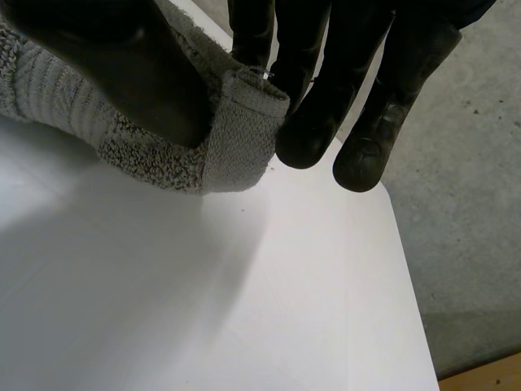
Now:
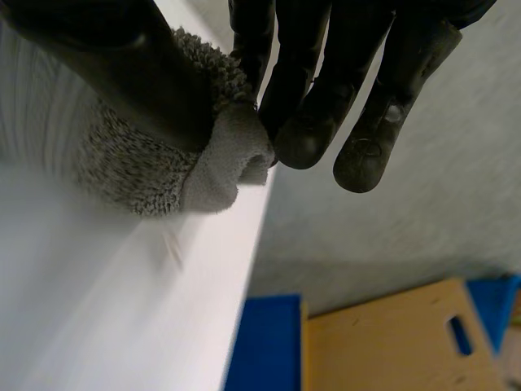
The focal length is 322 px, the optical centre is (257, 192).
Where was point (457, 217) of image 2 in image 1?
out of view
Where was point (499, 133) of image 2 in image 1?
out of view
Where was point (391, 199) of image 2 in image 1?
[496, 245]
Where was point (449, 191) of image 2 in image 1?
out of view
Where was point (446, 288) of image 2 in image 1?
out of view
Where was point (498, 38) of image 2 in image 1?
out of view
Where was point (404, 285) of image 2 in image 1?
out of view
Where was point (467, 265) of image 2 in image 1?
out of view
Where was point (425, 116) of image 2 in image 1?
[520, 160]
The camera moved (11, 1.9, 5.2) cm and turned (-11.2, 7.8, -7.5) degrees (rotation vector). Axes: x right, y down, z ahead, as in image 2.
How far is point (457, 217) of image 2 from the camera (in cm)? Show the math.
Match in image 1: out of view, so can't triangulate
Depth by eye ≈ 71.5 cm
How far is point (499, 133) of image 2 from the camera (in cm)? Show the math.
Match in image 1: out of view, so can't triangulate
Depth by eye ≈ 58.9 cm
